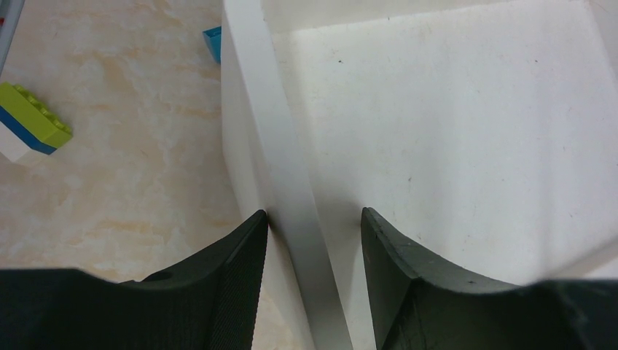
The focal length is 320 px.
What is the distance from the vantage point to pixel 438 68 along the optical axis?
177 millimetres

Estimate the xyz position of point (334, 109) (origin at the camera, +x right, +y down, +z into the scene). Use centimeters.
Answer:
(1.0, -3.4, 16.1)

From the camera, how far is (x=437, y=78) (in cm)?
17.6

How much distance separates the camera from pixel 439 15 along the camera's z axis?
0.181 m

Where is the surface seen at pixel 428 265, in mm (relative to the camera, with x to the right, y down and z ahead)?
(30, 23, 82)

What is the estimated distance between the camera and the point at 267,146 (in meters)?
0.113

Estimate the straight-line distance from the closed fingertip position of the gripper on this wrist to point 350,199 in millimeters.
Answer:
21

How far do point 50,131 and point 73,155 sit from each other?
0.121ft

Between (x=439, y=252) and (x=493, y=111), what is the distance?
89mm

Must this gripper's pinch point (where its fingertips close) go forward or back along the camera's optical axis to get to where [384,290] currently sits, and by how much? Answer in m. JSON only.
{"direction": "back", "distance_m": 0.051}

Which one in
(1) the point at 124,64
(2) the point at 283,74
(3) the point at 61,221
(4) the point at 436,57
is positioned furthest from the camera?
(1) the point at 124,64

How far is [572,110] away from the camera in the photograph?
19.7cm

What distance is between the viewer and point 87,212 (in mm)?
329

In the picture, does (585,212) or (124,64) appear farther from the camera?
(124,64)

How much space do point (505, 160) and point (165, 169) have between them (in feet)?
1.077

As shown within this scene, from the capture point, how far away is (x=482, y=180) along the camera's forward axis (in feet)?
0.576

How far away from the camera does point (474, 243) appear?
0.170m

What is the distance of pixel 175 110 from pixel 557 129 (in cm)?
36.0

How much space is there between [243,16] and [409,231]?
12.5cm

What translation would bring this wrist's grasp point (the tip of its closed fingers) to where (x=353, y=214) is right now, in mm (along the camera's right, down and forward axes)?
(20, 0, 8)

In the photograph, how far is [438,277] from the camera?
0.070 meters

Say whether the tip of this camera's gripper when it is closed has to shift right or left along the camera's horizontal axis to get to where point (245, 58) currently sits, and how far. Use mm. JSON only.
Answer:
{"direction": "left", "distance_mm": 25}

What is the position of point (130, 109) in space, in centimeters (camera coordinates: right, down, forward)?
(-20.8, -7.4, 35.3)

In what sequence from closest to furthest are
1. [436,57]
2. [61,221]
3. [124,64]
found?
[436,57], [61,221], [124,64]

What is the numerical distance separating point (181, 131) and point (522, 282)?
0.349 meters

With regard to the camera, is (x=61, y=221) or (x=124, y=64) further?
(x=124, y=64)
